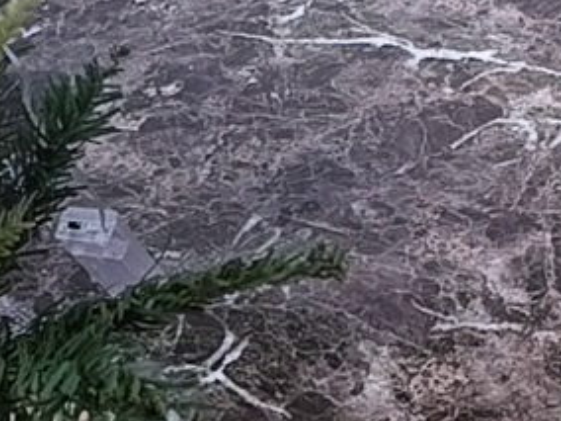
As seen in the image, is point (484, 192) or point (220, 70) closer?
point (484, 192)

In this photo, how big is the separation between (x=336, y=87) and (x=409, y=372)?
0.20 meters

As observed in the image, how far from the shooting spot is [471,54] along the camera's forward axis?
1.452ft

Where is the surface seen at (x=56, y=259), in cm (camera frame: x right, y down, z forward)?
(-13.9, 2.9, 40.3)

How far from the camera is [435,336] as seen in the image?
0.34 m

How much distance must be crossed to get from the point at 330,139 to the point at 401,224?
7.4 cm

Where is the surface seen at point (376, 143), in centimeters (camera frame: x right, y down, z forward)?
(5.9, -4.2, 41.3)

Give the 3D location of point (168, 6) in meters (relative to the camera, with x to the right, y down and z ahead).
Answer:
(-0.084, -0.161, 0.511)

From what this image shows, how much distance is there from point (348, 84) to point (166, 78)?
127 millimetres

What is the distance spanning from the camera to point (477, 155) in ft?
1.31

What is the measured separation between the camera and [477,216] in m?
0.38

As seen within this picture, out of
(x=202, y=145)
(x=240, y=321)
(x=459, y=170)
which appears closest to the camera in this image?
(x=240, y=321)

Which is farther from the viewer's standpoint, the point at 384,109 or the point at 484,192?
the point at 384,109

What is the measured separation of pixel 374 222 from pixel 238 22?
0.20m

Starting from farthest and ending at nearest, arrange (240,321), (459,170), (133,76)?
(133,76), (459,170), (240,321)

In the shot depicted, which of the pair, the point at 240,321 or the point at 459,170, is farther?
the point at 459,170

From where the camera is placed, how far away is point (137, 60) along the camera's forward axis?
484 millimetres

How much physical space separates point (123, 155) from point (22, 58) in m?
0.15

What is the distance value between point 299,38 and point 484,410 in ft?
0.92

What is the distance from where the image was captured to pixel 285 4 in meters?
0.49

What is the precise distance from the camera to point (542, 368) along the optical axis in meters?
0.33

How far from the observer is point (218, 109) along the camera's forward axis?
0.45 meters

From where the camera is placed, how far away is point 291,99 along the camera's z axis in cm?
44.0
